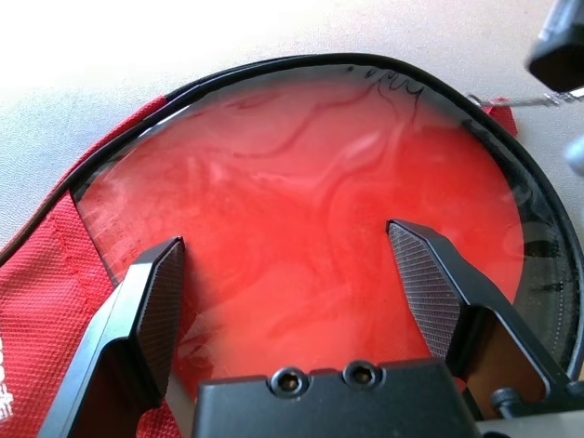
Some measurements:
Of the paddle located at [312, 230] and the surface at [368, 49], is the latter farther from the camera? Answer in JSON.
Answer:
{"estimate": true}
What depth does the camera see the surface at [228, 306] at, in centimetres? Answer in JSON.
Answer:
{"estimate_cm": 12.4}
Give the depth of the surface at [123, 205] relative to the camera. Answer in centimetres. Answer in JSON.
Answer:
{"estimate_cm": 13.7}
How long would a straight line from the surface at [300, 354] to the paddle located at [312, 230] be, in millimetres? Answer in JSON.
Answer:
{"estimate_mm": 44}
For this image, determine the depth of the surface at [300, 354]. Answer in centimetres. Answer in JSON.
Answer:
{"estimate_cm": 12.0}
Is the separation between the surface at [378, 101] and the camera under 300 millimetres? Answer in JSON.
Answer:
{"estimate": true}
